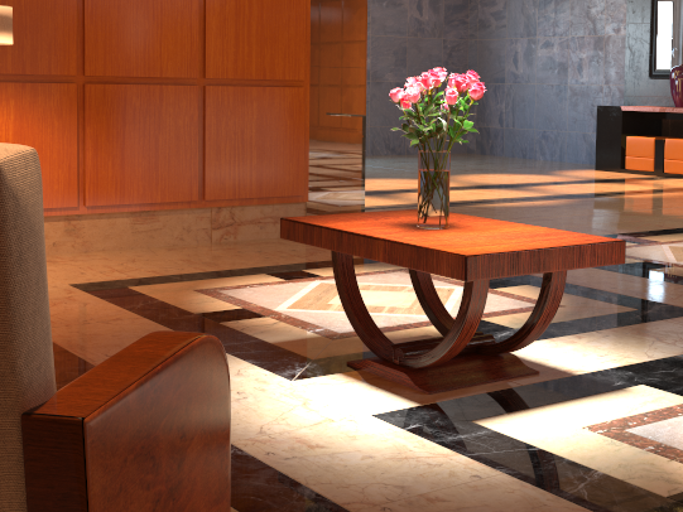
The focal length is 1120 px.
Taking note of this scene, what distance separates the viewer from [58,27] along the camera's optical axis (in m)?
6.75

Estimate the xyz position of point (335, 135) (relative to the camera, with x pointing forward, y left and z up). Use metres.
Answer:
(7.95, 0.04, 0.86)

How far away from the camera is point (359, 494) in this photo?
9.70 feet

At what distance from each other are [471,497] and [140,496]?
1.28 m

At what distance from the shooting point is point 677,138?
1395 cm

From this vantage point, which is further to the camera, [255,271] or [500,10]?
[500,10]

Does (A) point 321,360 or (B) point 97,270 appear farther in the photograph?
(B) point 97,270

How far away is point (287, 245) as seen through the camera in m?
7.47

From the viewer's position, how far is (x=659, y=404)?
377 cm

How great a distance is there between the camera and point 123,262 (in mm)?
6692

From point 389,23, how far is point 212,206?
1018 cm

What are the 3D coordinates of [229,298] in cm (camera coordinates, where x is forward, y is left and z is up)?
(562, 55, -20)

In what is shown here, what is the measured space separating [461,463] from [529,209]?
675 cm

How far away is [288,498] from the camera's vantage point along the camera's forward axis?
293 centimetres

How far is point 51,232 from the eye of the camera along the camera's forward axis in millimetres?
6960

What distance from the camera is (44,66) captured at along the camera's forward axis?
6741 millimetres

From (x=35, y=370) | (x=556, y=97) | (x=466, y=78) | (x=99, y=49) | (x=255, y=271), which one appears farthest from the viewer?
(x=556, y=97)

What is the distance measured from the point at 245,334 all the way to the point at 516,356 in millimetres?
1203

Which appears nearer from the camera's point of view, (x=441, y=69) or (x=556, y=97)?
(x=441, y=69)

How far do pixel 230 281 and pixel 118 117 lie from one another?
5.21 ft

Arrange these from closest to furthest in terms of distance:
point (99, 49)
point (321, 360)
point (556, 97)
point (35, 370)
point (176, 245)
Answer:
1. point (35, 370)
2. point (321, 360)
3. point (99, 49)
4. point (176, 245)
5. point (556, 97)

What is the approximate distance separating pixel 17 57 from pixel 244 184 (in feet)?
5.56

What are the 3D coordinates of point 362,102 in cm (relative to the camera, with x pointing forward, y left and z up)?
(804, -15, 111)
